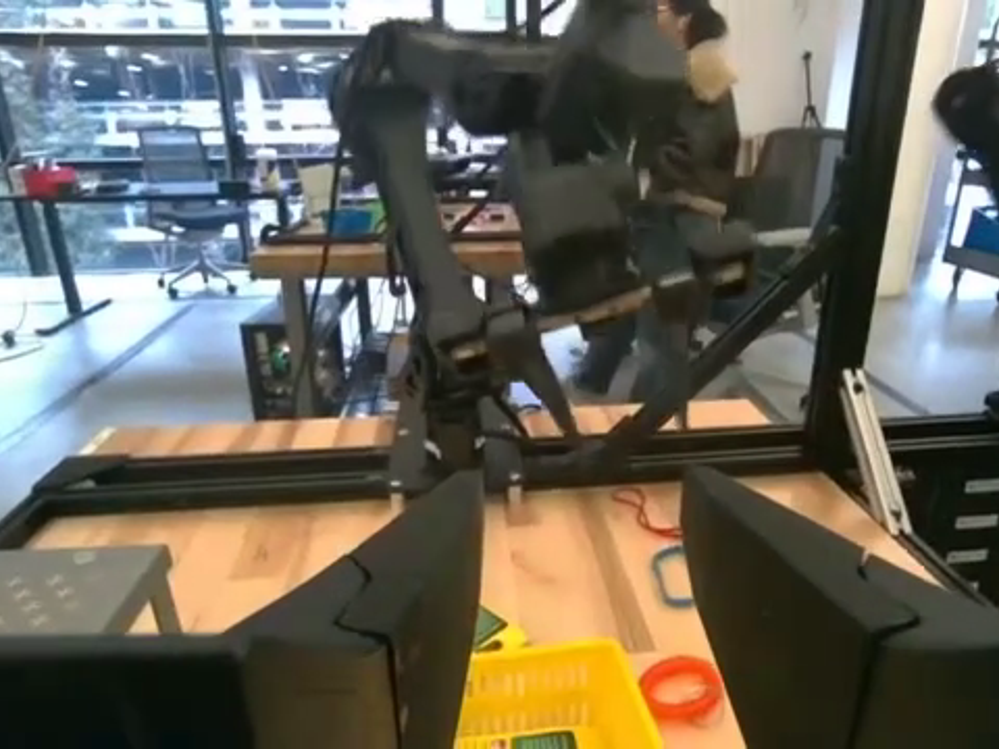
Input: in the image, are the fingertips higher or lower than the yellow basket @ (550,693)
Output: higher
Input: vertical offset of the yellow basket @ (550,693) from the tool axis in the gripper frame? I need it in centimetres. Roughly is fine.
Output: 23 centimetres down
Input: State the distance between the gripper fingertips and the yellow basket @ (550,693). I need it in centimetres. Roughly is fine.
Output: around 30 centimetres
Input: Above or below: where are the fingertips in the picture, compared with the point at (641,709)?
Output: above
